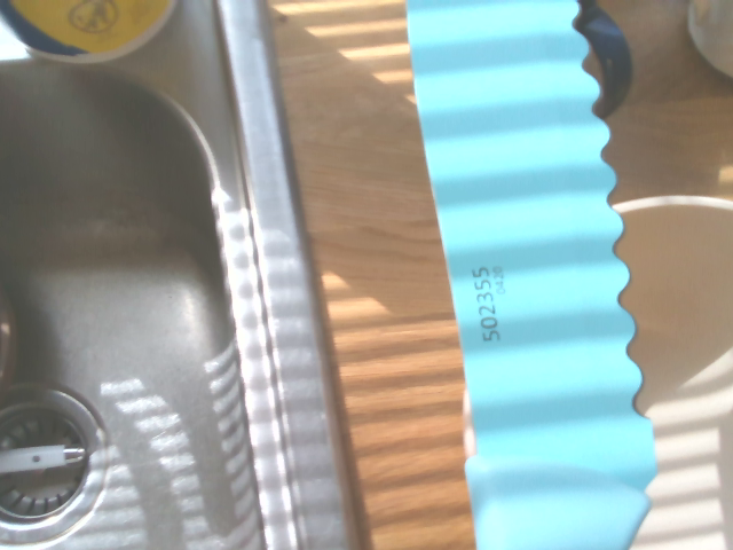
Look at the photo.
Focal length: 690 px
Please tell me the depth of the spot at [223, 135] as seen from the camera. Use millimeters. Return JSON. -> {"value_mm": 361}
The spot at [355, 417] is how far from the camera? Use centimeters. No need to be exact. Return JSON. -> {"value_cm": 33}
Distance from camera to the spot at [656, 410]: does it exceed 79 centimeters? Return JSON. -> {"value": false}
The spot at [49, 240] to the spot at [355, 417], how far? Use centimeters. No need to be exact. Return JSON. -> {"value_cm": 32}
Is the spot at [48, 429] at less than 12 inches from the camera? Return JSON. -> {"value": false}
